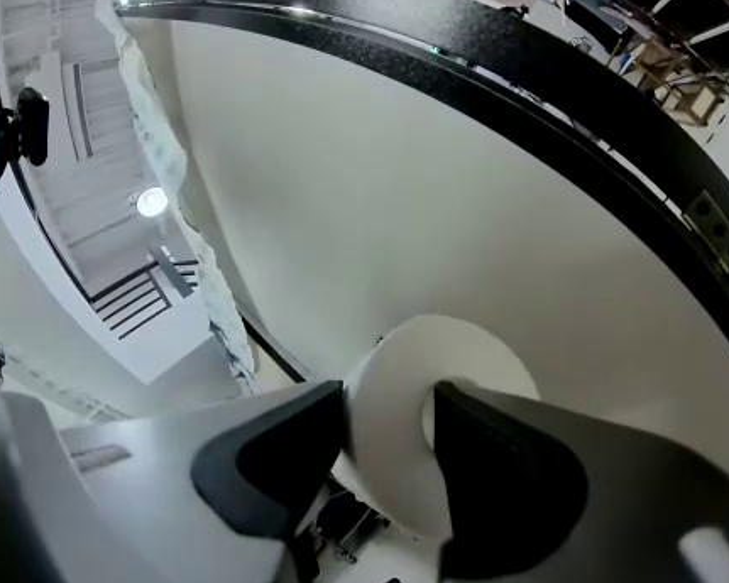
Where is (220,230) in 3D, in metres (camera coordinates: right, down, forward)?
(-0.270, -0.107, 0.441)

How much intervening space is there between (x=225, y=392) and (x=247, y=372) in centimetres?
260.2

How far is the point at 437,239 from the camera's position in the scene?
13.8 centimetres

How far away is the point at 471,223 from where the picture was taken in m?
0.117

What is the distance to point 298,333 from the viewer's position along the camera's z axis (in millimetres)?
554

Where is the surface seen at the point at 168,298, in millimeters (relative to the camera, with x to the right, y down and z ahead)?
(-2483, 144, 2882)

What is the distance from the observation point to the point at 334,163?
0.148 metres

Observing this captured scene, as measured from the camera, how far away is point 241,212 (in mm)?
311

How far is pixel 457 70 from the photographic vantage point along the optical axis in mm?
75

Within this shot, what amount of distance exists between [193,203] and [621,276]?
1.697 ft

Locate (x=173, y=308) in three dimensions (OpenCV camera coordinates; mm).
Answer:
(-2168, 239, 2608)

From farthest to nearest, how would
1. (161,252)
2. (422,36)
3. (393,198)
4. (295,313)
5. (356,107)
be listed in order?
1. (161,252)
2. (295,313)
3. (393,198)
4. (356,107)
5. (422,36)

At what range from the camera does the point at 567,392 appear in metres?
0.150

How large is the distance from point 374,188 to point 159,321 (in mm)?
3266

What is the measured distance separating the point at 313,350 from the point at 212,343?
2.560m

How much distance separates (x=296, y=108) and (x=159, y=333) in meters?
3.154

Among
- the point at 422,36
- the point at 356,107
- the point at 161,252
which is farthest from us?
the point at 161,252

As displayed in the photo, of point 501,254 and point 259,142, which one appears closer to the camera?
point 501,254

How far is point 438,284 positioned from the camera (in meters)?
0.162

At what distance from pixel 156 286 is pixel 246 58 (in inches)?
151.39

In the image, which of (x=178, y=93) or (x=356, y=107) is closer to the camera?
(x=356, y=107)

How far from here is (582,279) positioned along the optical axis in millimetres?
95

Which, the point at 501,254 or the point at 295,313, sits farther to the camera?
the point at 295,313
